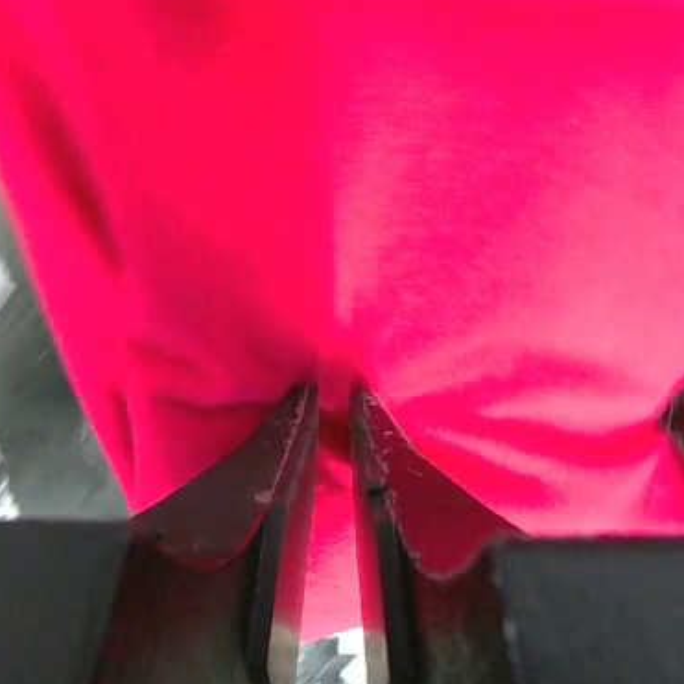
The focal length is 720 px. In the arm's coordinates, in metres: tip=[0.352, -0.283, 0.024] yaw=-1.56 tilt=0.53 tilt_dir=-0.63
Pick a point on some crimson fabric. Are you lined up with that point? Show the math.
Crimson fabric: pixel (524, 150)
Where the gripper would land: (327, 407)
Offset right in the picture ≈ 0.038 m
Offset up in the picture ≈ 0.053 m
Picture right, in the arm's axes = (cos(yaw), sin(yaw)) = (cos(-1.56), sin(-1.56)) = (0.011, -1.000)
Picture up, in the arm's axes = (-sin(yaw), cos(yaw)) = (1.000, 0.011)
Move = offset right * picture right + offset up * picture up = 0.038 * (0.011, -1.000) + 0.053 * (1.000, 0.011) = (0.053, -0.037) m
New position = tip + move = (0.352, -0.283) + (0.053, -0.037) = (0.405, -0.320) m
Distance to move = sqrt(0.053^2 + (-0.037)^2) = 0.065 m
Lined up (within 0.02 m)? 0.065 >= 0.02, so no
